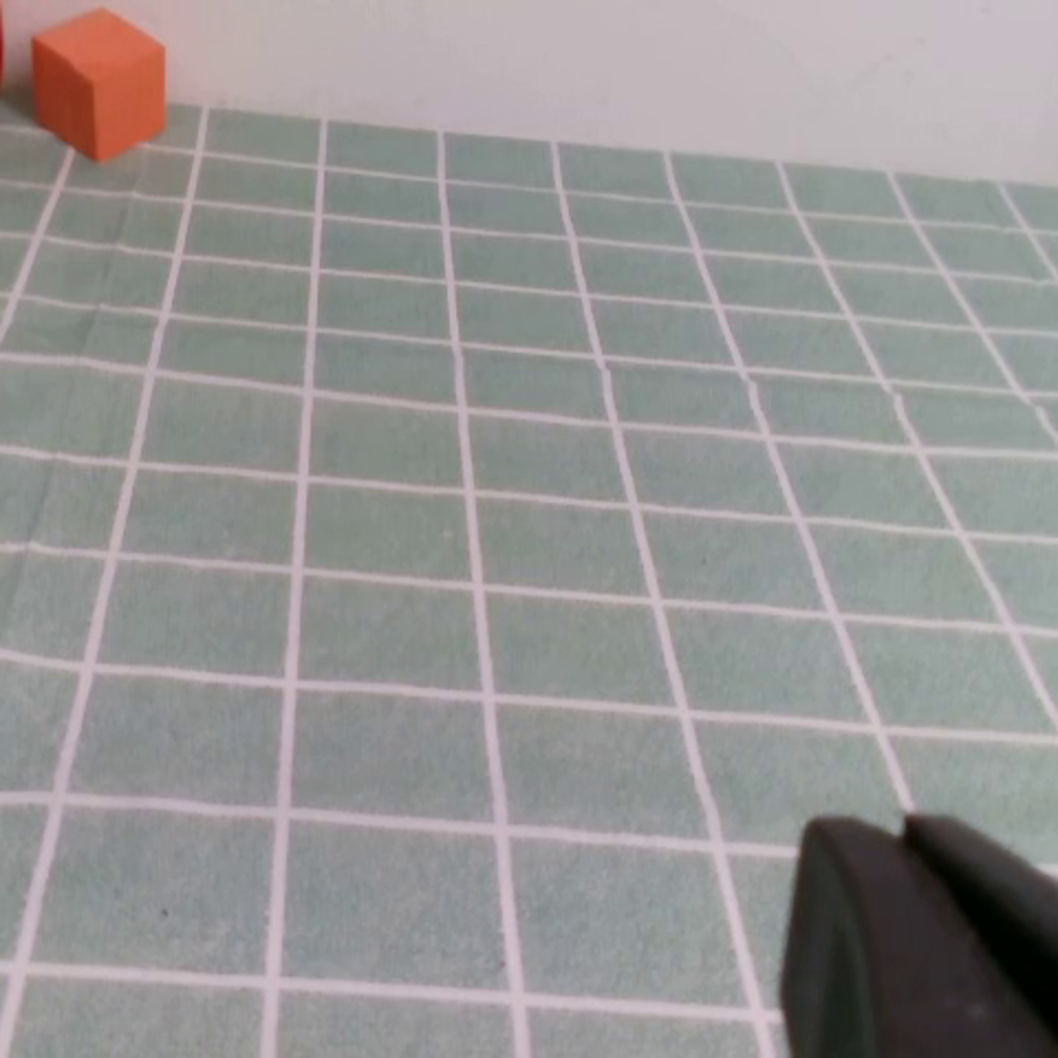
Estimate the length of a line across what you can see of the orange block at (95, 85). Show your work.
Physical span ≈ 5.1 cm
Edge pixels: (31, 85), (166, 85)
Span in pixels = 166 - 31 = 135 px
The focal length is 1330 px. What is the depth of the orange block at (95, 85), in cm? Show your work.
Depth = focal length * physical span / span in pixels = 1330 * 5.1 / 135 = 50.2 cm
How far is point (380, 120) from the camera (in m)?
0.567
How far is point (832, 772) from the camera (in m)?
0.328
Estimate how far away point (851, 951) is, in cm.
9.1
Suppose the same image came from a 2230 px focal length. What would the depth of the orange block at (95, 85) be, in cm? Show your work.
Depth = focal length * physical span / span in pixels = 2230 * 5.1 / 135 = 84.2 cm
